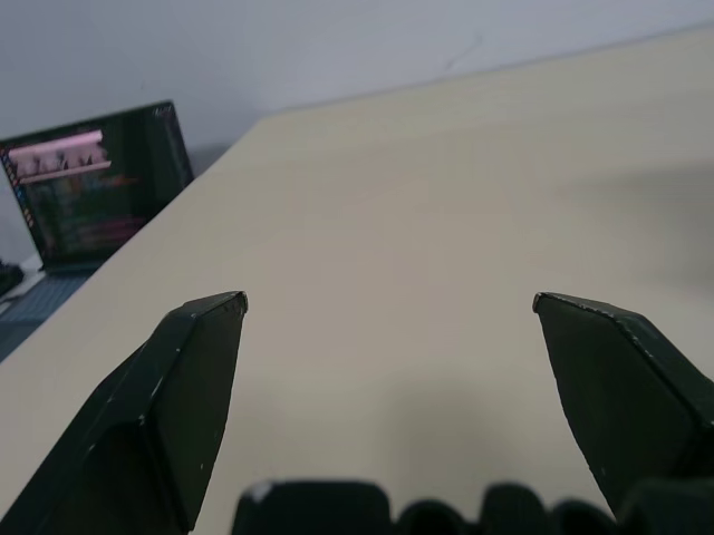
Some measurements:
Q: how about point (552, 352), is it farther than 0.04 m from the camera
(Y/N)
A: Y
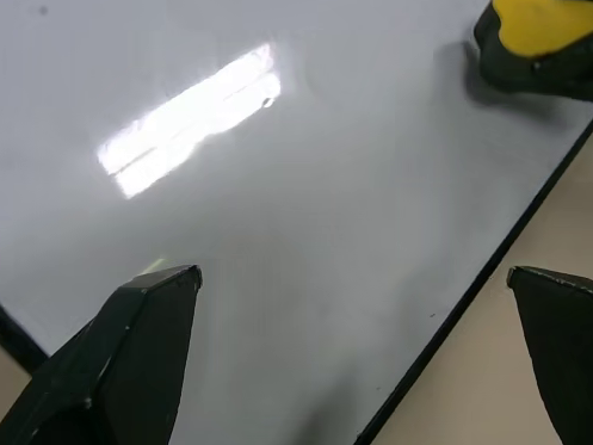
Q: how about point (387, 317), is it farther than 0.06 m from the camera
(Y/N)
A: Y
